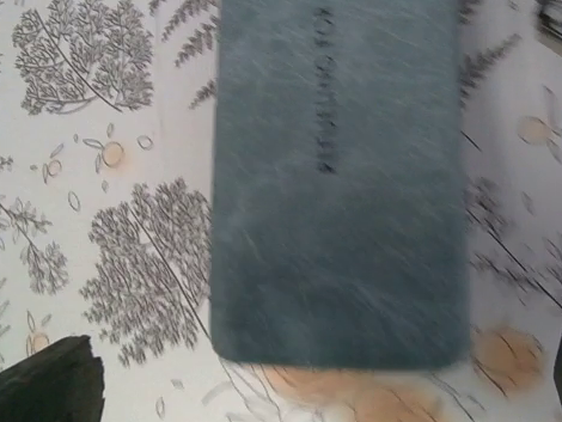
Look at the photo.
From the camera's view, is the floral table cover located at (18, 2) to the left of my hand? Yep.
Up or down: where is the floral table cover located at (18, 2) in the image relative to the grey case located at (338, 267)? Up.
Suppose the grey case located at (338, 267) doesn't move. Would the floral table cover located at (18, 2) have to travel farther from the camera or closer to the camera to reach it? Closer.
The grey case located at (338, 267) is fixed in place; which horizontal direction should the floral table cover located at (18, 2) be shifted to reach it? Right.
